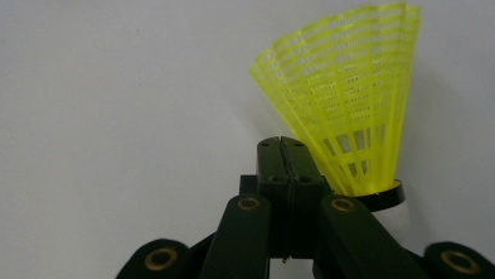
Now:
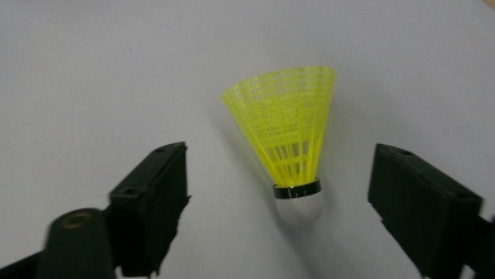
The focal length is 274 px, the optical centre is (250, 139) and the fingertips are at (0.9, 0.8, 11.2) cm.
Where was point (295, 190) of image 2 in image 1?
[367, 200]
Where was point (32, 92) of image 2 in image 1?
[30, 91]
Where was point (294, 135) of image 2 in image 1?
[362, 118]
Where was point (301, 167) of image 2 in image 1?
[375, 164]
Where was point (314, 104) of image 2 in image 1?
[393, 65]
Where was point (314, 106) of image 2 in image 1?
[393, 70]
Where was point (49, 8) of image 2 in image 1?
out of view
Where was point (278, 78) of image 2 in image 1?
[336, 27]
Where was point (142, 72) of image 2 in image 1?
[153, 57]
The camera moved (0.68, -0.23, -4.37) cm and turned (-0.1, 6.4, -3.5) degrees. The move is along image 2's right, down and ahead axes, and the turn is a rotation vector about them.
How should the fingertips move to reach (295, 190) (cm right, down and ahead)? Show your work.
In image 1: (367, 200)
Lens distortion: small
Corrected for the turn = (367, 200) rotated by (0.1, -6.4, 3.5) degrees = (329, 203)
Parallax in x = 329 - 295 = 34 px
Pixels from centre = 329 - 250 = 79 px
Depth = (focal length × move right - pixels from centre × move ahead) / parallax = (274 × 0.68 - 79 × (-4.37)) / 34 = (186.32 - (-345.23)) / 34 = 531.55 / 34 = 15.6 cm
Right of the camera = (x - centre x) × depth / focal length = (295 - 250) × 15.6 / 274 = 2.6 cm
Down from the camera = (y - centre y) × depth / focal length = (190 - 139) × 15.6 / 274 = 2.9 cm
From the fingertips = (right, down, depth) - fingertips = (2.6, 2.9, 15.6) - (0.9, 0.8, 11.2) = (1.7, 2.1, 4.4) cm
Would closing now pinch that exact spot? no
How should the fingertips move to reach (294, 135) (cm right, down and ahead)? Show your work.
In image 1: (362, 118)
Lens distortion: small
Corrected for the turn = (362, 118) rotated by (0.1, -6.4, 3.5) degrees = (329, 124)
Parallax in x = 329 - 294 = 35 px
Pixels from centre = 329 - 250 = 79 px
Depth = (focal length × move right - pixels from centre × move ahead) / parallax = (274 × 0.68 - 79 × (-4.37)) / 35 = (186.32 - (-345.23)) / 35 = 531.55 / 35 = 15.2 cm
Right of the camera = (x - centre x) × depth / focal length = (294 - 250) × 15.2 / 274 = 2.4 cm
Down from the camera = (y - centre y) × depth / focal length = (135 - 139) × 15.2 / 274 = -0.2 cm
From the fingertips = (right, down, depth) - fingertips = (2.4, -0.2, 15.2) - (0.9, 0.8, 11.2) = (1.5, -1.0, 4.0) cm
Would closing now pinch that exact spot? no
